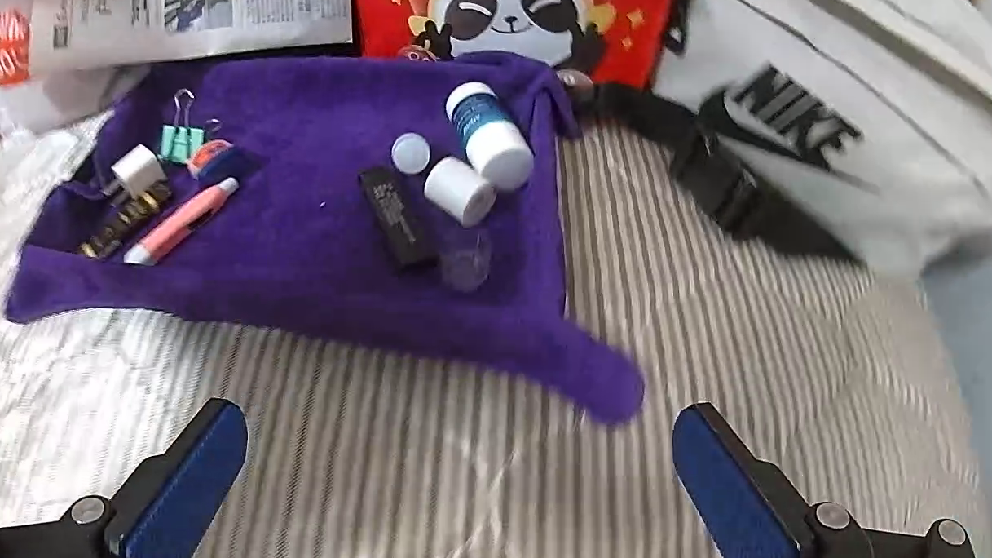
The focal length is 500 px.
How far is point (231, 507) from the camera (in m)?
0.191
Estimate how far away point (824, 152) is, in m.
0.260
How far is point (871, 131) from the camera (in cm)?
22.8
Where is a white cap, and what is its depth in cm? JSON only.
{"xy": [411, 152], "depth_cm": 29.9}
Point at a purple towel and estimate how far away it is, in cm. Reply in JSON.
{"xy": [293, 252], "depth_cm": 27.6}
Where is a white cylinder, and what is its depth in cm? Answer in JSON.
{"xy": [451, 186], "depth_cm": 27.3}
